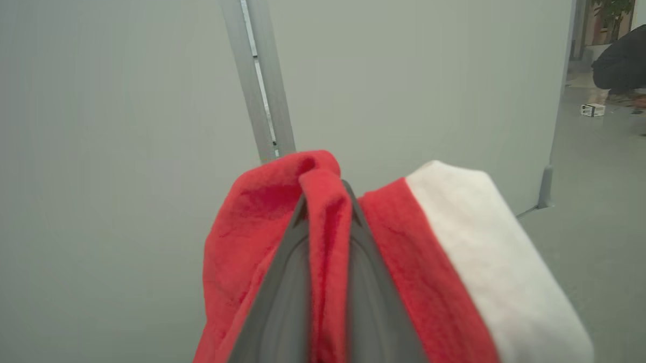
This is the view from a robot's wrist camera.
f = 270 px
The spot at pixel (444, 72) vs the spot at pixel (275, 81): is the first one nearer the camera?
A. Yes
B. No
B. No

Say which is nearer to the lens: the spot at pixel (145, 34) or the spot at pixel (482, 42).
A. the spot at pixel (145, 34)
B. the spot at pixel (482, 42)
A. the spot at pixel (145, 34)

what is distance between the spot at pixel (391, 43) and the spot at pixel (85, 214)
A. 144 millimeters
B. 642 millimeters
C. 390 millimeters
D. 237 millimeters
B. 642 millimeters

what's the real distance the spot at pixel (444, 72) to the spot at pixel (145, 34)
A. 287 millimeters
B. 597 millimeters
B. 597 millimeters

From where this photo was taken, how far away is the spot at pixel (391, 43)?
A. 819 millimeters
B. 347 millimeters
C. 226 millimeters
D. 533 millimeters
D. 533 millimeters

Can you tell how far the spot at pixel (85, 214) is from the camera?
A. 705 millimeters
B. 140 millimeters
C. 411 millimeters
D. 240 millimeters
C. 411 millimeters

